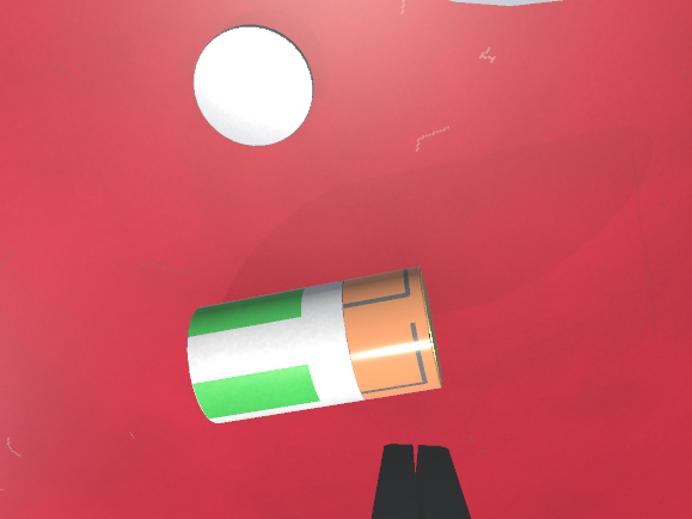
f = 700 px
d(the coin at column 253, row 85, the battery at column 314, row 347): 5.3 cm
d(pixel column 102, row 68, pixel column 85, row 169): 2.2 cm
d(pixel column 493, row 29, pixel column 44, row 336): 12.4 cm
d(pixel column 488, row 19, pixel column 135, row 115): 7.2 cm
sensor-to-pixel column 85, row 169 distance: 14.9 cm
